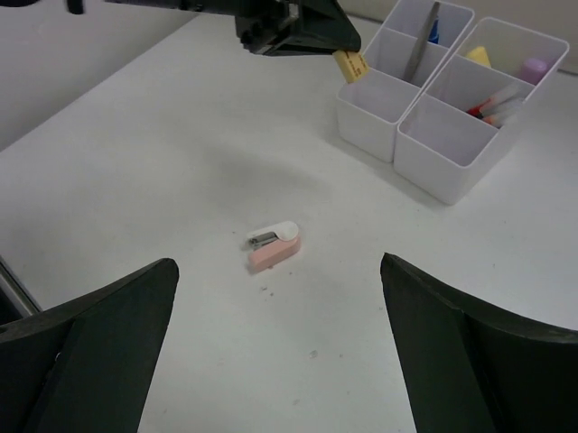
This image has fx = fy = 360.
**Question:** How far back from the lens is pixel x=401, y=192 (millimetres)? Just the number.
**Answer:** 443

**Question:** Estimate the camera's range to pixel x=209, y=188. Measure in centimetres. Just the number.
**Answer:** 49.1

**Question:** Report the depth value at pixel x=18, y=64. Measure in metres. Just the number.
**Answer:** 0.598

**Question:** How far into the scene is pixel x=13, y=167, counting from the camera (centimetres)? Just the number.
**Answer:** 57.5

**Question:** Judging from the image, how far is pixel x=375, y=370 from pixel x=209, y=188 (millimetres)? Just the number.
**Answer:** 308

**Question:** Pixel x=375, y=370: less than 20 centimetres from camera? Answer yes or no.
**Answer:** no

